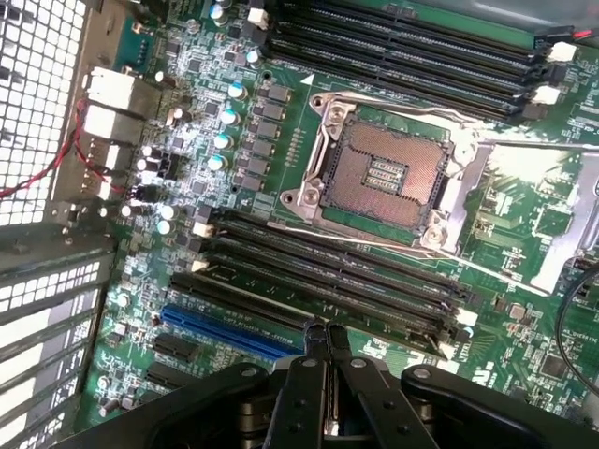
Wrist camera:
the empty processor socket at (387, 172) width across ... 2.3 inches.
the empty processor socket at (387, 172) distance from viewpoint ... 7.9 inches.
